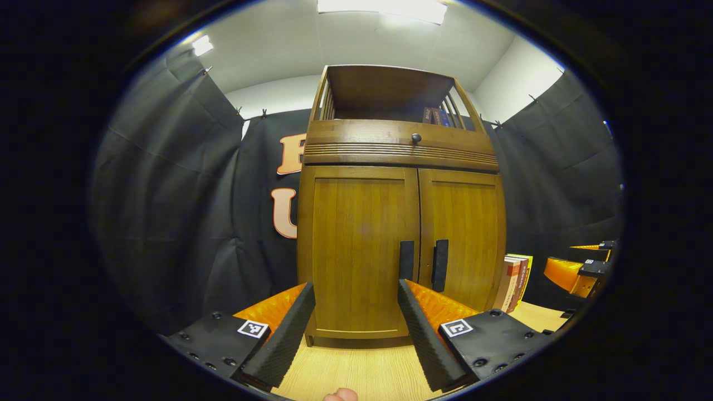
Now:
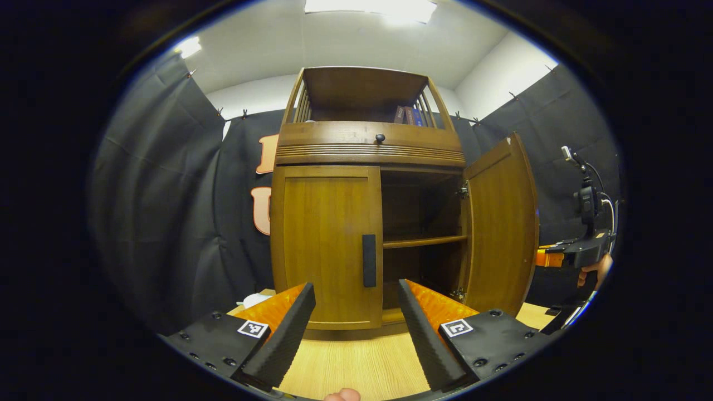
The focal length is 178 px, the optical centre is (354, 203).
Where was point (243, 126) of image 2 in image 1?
[262, 126]
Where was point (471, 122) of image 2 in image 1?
[493, 125]
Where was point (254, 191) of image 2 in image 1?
[274, 192]
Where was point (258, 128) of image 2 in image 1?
[278, 128]
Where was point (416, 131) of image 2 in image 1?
[450, 132]
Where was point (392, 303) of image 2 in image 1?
hidden
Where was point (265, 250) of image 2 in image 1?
[287, 253]
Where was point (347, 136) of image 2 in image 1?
[381, 136]
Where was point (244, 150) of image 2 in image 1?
[264, 150]
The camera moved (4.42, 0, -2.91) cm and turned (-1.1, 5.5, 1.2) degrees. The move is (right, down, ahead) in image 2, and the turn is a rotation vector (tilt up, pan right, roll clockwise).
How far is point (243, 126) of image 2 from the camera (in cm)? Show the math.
Same point in image 1: (262, 126)
Lens distortion: too large to triangulate
Depth ≈ 102.5 cm
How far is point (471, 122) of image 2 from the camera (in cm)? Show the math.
Same point in image 1: (493, 125)
Lens distortion: too large to triangulate
Depth ≈ 120.3 cm
